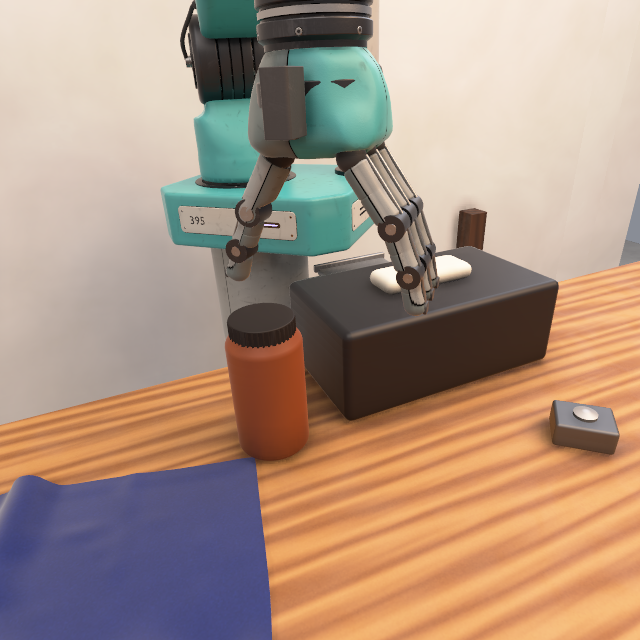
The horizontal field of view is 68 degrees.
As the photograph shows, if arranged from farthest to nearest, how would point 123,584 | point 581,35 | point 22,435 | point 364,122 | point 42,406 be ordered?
point 581,35, point 42,406, point 22,435, point 123,584, point 364,122

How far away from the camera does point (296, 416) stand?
41.3 cm

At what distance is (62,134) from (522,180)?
1.214 meters

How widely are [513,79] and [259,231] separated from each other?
4.129ft

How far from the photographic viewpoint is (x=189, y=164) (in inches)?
40.53

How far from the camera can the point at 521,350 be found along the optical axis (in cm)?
52.6

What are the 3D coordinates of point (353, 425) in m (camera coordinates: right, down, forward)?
(0.033, 0.103, 0.465)

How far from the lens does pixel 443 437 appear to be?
0.444 meters

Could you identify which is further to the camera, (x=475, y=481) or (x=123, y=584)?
(x=475, y=481)

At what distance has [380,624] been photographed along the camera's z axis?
0.967ft

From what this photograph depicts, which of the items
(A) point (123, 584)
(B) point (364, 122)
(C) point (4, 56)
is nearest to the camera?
(B) point (364, 122)

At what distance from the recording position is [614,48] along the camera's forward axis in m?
1.368

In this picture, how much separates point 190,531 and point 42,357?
0.880 meters

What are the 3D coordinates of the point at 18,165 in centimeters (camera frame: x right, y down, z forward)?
(-57.4, -29.4, 90.7)

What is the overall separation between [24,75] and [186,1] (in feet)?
1.078

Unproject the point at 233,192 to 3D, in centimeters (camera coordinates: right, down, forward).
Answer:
(-12.3, -18.2, 68.0)

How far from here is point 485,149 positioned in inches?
52.21

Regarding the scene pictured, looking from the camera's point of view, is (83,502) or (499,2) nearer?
(83,502)

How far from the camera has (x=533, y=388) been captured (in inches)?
19.92

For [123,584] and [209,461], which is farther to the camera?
[209,461]

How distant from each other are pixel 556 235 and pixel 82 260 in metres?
1.415

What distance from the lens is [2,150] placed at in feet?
2.912

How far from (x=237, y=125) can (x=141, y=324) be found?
0.605m
